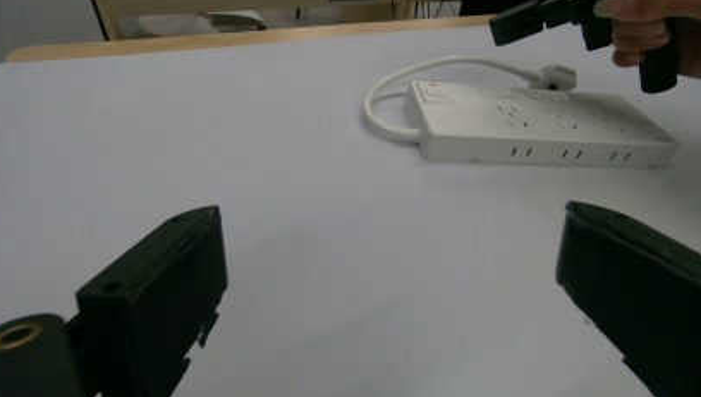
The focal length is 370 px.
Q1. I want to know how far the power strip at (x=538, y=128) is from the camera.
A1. around 295 mm

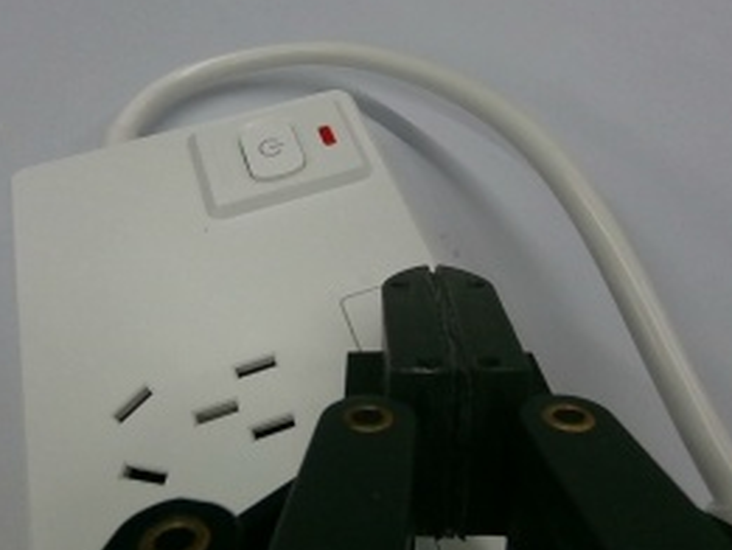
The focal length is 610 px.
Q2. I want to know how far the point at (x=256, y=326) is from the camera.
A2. around 120 mm

